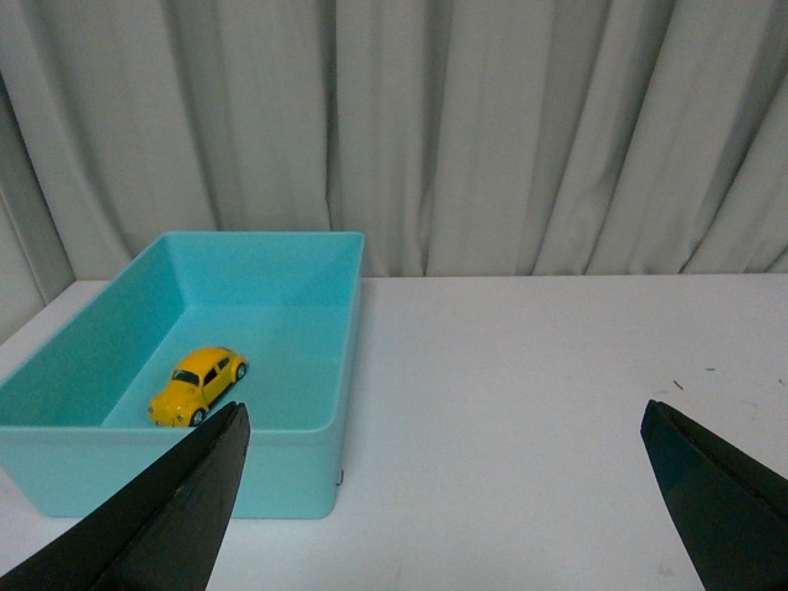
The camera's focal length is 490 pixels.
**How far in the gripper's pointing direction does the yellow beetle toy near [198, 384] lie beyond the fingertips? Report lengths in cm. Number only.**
25.2

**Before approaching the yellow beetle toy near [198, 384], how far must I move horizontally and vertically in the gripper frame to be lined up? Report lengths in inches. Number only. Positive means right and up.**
-6.9, -7.9

